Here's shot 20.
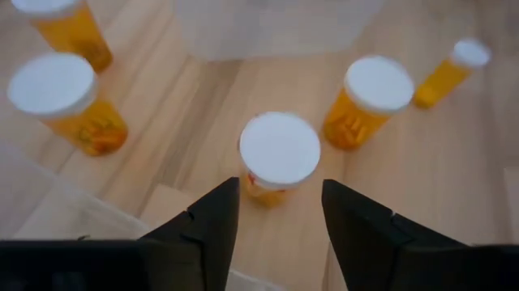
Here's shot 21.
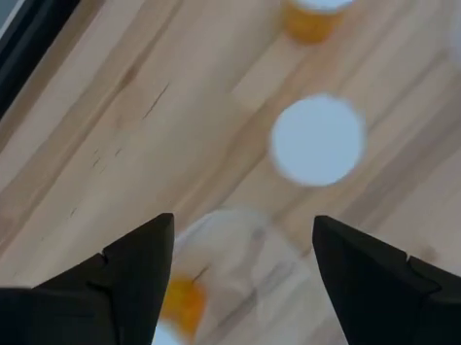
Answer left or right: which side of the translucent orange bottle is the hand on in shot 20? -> right
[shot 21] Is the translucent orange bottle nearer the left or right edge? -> right
